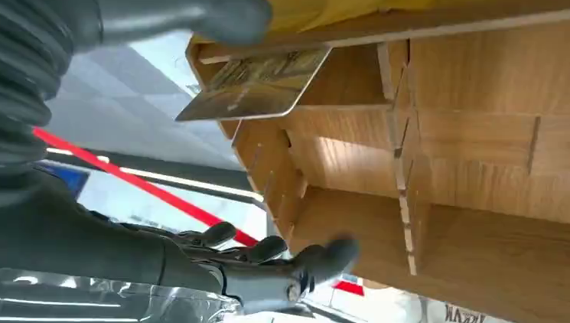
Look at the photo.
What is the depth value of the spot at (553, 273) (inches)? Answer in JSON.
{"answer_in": 7.1}
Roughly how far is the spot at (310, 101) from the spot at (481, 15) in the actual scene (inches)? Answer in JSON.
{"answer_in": 2.8}
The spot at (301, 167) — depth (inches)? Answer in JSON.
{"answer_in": 10.3}
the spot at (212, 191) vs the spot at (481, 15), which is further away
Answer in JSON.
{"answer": "spot at (212, 191)"}
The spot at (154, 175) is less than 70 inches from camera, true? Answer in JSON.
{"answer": false}
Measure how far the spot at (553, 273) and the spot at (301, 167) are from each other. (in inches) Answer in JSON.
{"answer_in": 6.5}
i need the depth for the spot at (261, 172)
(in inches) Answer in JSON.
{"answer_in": 8.9}
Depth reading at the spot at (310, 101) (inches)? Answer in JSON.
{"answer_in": 6.0}
